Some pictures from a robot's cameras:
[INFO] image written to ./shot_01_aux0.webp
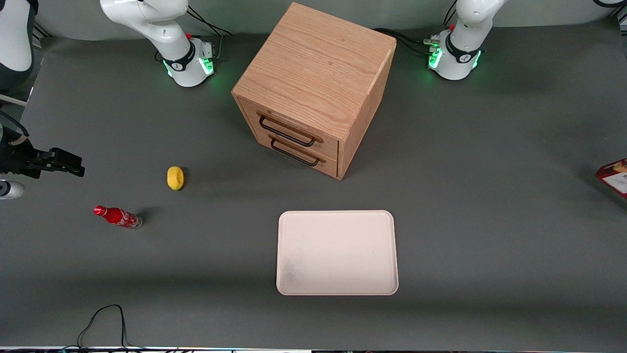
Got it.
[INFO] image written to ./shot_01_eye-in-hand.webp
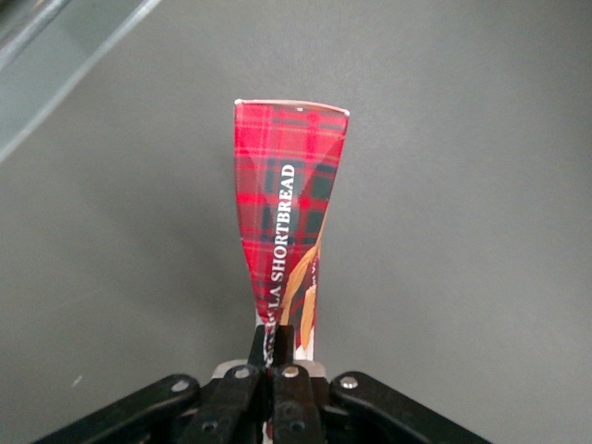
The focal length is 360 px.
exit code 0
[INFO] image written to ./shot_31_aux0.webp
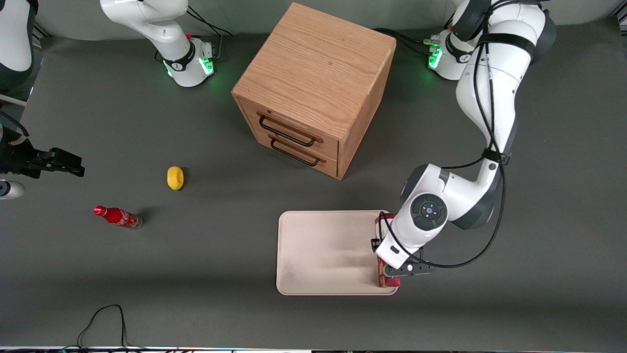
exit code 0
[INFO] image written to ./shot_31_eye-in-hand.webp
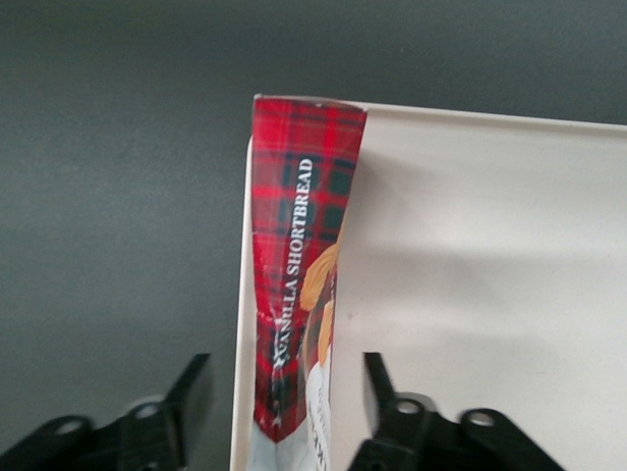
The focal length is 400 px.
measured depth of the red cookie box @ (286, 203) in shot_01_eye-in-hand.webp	13.3 cm
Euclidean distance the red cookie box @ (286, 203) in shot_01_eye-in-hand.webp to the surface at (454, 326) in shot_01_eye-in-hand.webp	27.3 cm
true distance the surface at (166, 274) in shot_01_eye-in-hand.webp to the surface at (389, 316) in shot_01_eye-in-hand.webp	20.7 cm
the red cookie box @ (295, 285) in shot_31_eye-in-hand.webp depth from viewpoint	13.7 cm
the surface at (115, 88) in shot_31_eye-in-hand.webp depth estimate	23.4 cm
